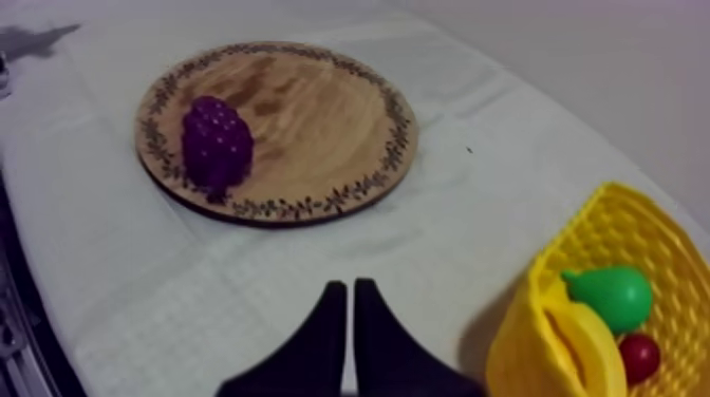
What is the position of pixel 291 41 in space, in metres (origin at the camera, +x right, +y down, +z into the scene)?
(-0.102, -0.214, 0.518)

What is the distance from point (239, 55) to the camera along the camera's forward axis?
47.9 centimetres

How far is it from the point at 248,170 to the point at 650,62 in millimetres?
553

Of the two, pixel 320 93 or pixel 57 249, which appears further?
pixel 320 93

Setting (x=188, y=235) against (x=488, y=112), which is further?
(x=488, y=112)

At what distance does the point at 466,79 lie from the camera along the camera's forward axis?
1.842 ft

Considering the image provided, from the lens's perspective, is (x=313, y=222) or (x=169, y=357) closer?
(x=169, y=357)

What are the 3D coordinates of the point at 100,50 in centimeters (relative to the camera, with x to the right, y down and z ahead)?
(-36.0, -20.3, 44.4)

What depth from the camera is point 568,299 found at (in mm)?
335

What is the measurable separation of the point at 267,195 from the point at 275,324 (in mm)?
113

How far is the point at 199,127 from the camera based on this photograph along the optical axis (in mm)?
319

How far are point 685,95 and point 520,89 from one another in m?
0.262

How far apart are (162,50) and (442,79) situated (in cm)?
38.1

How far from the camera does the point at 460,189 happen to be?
0.407 m

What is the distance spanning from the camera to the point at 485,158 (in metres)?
0.449

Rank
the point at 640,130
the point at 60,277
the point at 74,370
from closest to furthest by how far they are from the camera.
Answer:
the point at 74,370 → the point at 60,277 → the point at 640,130

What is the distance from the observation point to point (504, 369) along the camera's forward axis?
22.7cm

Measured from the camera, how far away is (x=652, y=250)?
1.009 ft

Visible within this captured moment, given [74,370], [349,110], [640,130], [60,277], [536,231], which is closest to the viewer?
[74,370]

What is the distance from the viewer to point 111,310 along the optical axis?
24.7cm

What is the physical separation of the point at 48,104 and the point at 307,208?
13.51 inches

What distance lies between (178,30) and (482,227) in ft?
1.579

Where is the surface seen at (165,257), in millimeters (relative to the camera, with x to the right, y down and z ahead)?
(-155, 44, 287)
